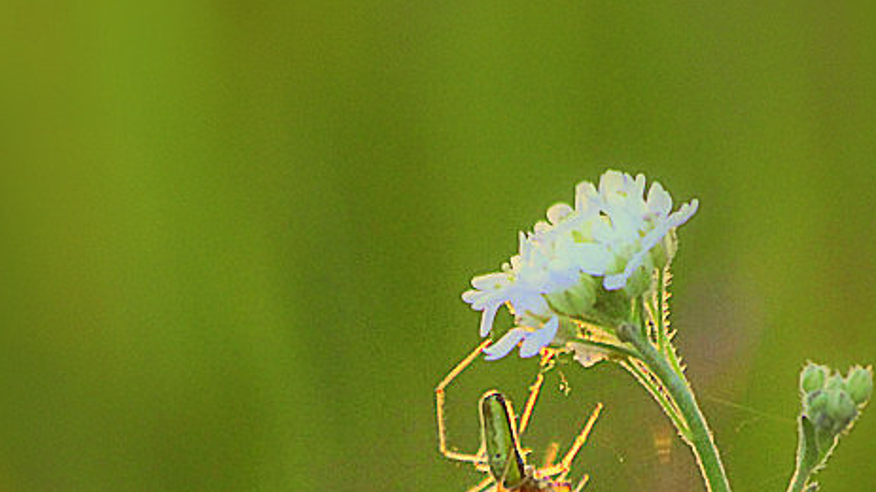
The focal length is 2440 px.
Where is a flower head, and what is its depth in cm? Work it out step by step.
Location: (579, 265)
Opposite edges: (485, 352), (668, 193)
Apparent size = sqrt((668 - 485)^2 + (352 - 193)^2) = 242 px
Real size: about 1.3 cm
Distance = focal length * real size / apparent size = 2440 * 1.3 / 242 = 13.1 cm
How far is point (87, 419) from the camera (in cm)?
16.5
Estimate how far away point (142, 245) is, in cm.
16.6
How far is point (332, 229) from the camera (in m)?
0.168
